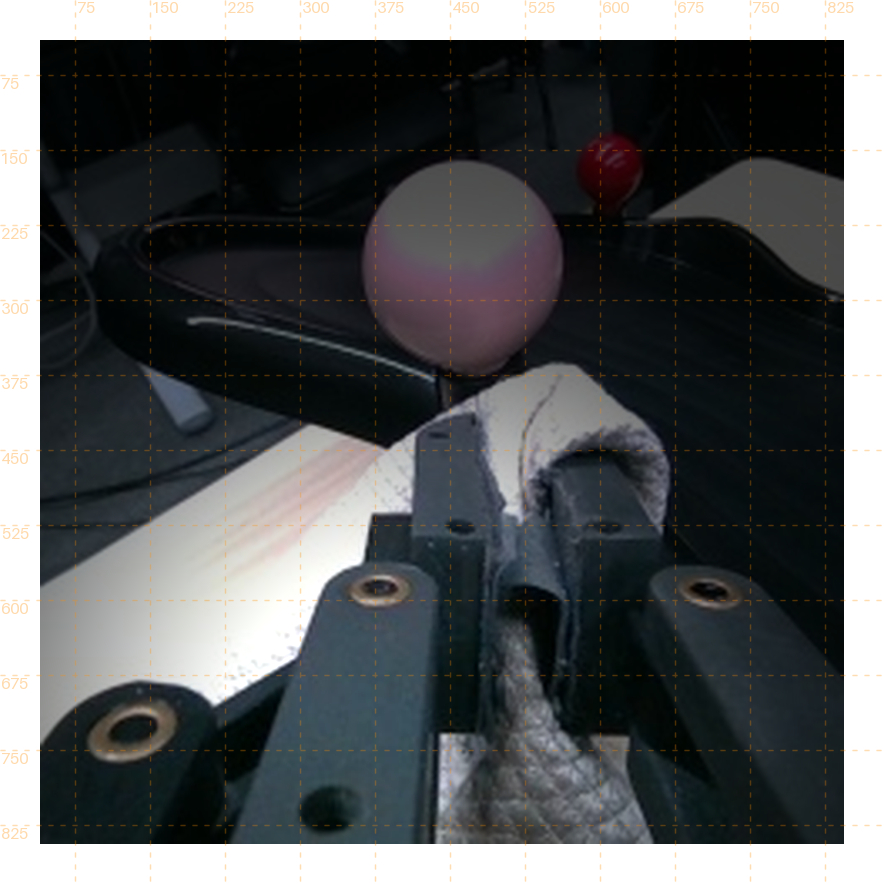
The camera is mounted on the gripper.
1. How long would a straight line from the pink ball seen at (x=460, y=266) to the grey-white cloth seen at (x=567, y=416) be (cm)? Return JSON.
{"estimate_cm": 2.5}
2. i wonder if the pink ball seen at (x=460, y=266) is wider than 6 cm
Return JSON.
{"estimate": false}
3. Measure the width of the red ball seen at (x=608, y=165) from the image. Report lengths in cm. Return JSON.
{"estimate_cm": 3.0}
